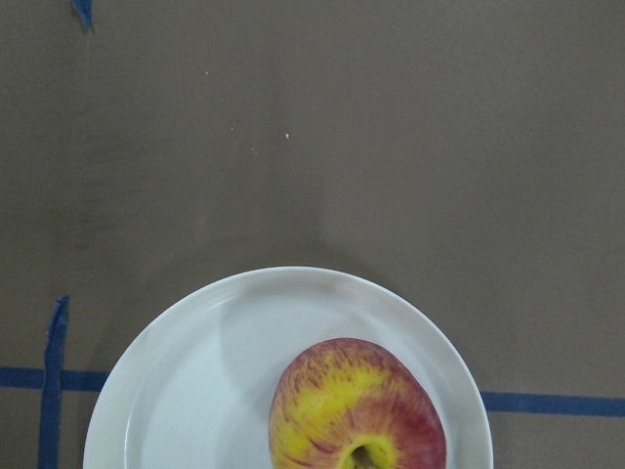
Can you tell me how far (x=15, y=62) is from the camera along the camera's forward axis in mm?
219

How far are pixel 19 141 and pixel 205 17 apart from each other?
0.109 m

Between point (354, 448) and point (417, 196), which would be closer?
point (354, 448)

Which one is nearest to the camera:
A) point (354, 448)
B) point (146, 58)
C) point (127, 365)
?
point (354, 448)

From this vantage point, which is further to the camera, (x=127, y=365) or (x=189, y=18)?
(x=189, y=18)

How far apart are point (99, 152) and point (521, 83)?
0.706 ft

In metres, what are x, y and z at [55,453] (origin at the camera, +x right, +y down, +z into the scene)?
(-0.126, 0.107, 0.222)

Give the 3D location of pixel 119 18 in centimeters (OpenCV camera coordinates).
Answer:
(-9.5, -10.7, 22.2)

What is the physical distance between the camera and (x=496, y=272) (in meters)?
0.231

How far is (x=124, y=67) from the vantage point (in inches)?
8.75

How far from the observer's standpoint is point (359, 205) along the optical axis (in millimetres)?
227

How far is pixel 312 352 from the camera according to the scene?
0.637 feet

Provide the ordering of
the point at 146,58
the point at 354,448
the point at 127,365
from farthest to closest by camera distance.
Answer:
the point at 146,58
the point at 127,365
the point at 354,448

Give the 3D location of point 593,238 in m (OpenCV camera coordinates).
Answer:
(0.145, 0.001, 0.233)

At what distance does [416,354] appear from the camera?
0.217 metres

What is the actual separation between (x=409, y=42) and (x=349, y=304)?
13.5 cm

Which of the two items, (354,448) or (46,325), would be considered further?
(46,325)

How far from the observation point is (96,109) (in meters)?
0.222

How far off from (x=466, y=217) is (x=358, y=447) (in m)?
0.124

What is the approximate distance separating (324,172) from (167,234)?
0.084 m

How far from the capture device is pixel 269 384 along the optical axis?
0.216 meters

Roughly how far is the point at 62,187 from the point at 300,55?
134mm

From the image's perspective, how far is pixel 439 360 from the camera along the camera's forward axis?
0.698 feet
